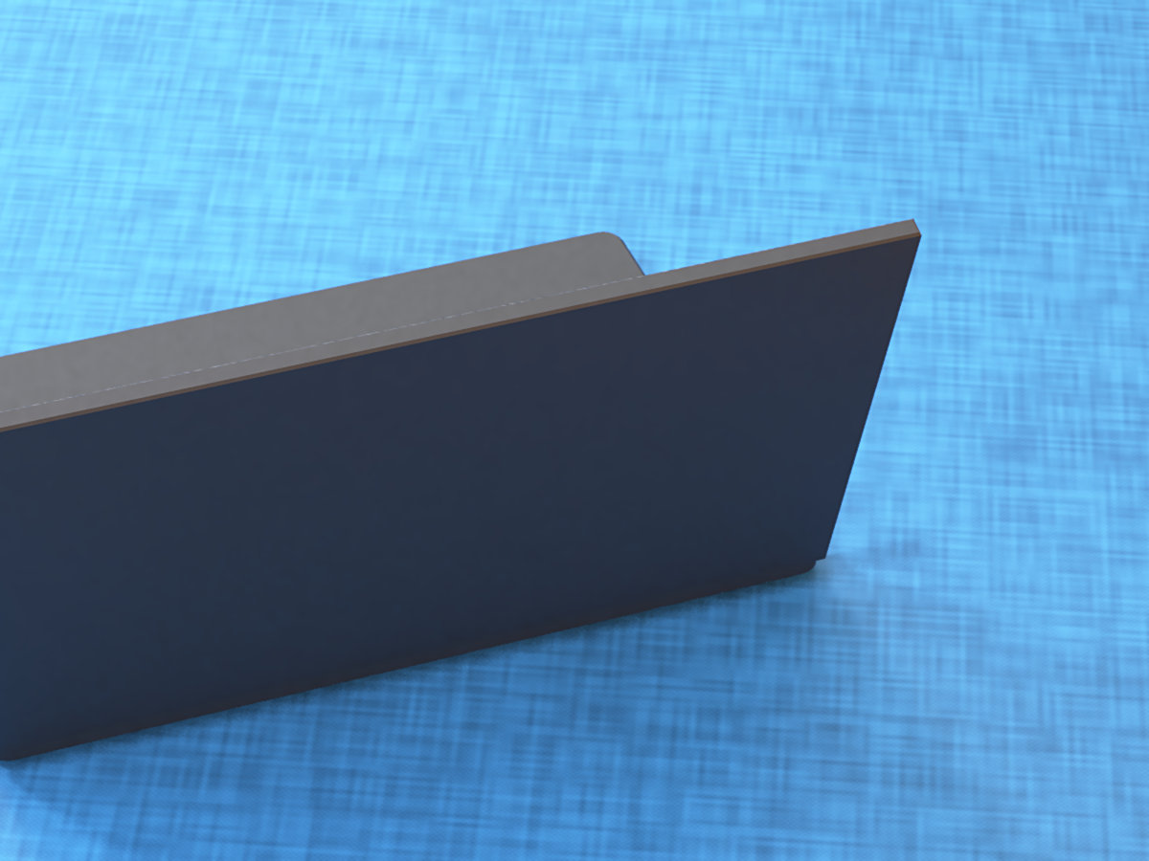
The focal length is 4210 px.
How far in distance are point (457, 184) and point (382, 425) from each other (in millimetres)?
411

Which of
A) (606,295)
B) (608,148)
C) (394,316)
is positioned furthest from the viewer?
(608,148)

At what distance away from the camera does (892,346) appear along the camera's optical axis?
1.788 m

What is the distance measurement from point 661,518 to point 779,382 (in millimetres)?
84

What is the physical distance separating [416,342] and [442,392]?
0.036 m

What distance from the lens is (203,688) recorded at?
1584 millimetres

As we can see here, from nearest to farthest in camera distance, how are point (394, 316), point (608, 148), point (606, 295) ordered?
point (606, 295), point (394, 316), point (608, 148)

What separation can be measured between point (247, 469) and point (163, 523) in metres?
0.037

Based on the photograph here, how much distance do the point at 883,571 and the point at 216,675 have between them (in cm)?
27.6

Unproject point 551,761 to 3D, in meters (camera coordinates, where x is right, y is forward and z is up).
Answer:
(-0.009, 1.584, -0.125)

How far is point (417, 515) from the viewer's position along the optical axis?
60.46 inches

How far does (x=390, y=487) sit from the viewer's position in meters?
1.514

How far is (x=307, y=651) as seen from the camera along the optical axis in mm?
1588

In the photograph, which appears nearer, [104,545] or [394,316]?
[104,545]

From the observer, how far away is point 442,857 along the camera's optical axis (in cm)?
154.4

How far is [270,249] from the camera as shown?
1834mm

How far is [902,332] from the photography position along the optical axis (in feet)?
5.891

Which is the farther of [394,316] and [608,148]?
[608,148]

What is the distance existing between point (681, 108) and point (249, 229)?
215 mm

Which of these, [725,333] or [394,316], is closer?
[725,333]

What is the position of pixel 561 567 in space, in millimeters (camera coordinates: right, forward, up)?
(-5, 1602, -52)

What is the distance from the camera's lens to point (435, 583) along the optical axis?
157.9cm

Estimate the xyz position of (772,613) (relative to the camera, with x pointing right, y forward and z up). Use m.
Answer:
(0.078, 1.652, -0.072)
